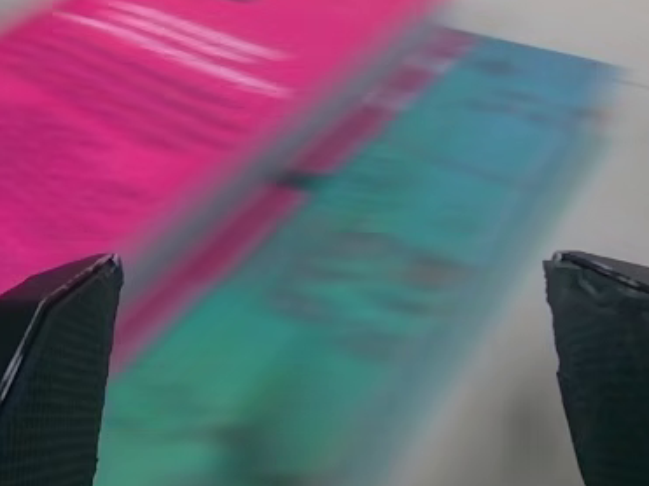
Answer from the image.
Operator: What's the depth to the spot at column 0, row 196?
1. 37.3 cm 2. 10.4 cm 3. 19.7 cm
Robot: 3.
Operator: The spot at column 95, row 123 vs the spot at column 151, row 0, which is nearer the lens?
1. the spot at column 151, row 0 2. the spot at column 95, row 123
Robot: 2.
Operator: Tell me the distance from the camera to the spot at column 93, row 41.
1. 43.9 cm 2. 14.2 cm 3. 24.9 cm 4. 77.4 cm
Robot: 3.
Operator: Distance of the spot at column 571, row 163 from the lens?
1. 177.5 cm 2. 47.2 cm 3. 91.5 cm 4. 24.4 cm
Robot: 4.
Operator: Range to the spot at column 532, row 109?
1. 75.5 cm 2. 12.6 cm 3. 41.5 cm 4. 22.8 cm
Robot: 4.
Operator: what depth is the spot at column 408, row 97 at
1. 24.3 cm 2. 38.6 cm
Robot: 1.
